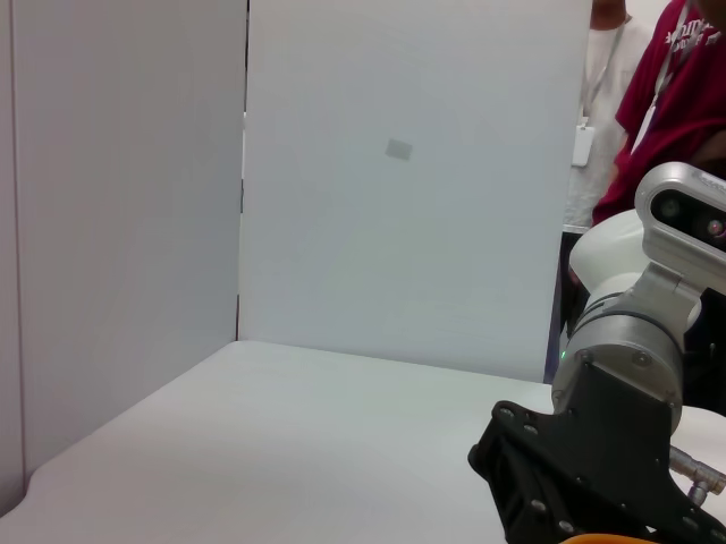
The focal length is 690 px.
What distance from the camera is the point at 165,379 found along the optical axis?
74.6 centimetres

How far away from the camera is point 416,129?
2.731 feet

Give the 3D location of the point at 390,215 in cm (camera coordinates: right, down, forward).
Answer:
(4.4, -7.4, 85.9)

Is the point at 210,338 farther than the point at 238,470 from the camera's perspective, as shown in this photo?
Yes

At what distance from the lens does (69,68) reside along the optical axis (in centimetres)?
53.2

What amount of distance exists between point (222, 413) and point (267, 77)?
0.421 metres

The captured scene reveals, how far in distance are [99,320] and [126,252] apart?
69 mm

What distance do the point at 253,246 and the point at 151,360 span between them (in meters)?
0.248

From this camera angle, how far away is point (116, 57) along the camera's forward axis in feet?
1.938

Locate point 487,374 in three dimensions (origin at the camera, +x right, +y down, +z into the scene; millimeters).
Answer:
(164, 124, 863)

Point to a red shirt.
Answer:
(681,92)

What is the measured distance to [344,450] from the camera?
0.632 meters

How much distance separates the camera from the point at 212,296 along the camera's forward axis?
0.839 m

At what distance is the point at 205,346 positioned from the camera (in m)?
0.836

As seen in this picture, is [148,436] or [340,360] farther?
[340,360]

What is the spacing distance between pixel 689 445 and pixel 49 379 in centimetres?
60.3

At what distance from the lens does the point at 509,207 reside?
82.5cm

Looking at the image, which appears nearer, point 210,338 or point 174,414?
point 174,414
